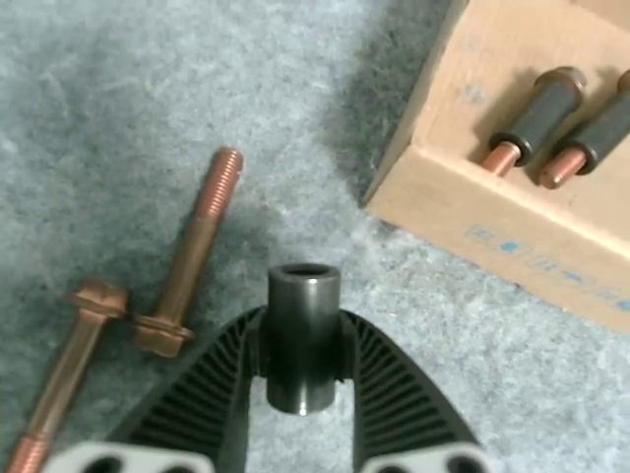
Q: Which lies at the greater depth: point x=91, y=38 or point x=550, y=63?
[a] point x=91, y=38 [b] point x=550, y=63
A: [b] point x=550, y=63
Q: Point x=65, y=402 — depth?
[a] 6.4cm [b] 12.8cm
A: [b] 12.8cm
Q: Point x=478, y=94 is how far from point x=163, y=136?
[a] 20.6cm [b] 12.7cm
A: [b] 12.7cm
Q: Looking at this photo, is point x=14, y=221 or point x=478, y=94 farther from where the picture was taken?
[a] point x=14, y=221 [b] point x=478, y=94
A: [b] point x=478, y=94
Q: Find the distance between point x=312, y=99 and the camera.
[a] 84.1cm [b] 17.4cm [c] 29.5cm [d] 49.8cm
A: [b] 17.4cm
